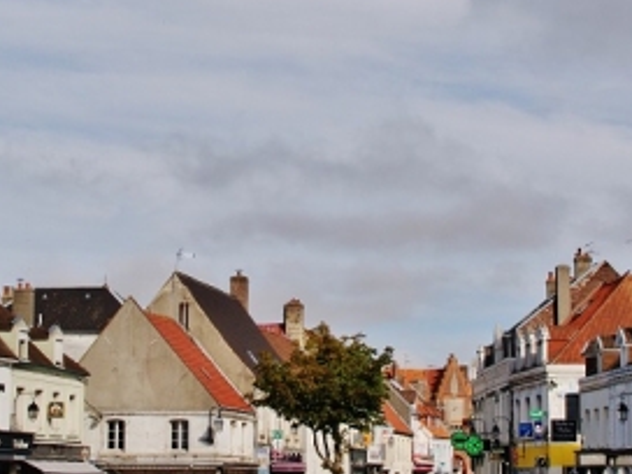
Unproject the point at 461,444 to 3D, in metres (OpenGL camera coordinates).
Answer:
(5.35, -7.65, -59.55)

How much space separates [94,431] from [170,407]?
3.52 m

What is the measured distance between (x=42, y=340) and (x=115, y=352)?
151 inches

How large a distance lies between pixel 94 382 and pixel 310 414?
1458 cm

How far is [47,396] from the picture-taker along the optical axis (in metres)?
64.3

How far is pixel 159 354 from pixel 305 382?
12.9 m

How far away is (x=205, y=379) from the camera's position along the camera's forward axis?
71.9 m

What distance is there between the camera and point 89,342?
8005 cm

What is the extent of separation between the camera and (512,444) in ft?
259

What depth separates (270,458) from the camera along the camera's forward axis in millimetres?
77839

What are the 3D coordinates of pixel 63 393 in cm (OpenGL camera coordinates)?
(-1030, -640, -6584)

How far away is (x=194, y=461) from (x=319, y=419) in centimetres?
1100

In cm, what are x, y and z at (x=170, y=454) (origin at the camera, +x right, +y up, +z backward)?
(-633, -945, -7038)

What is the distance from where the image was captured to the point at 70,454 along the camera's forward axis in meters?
65.0

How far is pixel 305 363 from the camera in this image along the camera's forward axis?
6098 cm

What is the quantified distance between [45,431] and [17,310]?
7.47m

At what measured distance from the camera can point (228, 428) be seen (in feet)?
236

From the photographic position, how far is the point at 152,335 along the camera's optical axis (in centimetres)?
7153
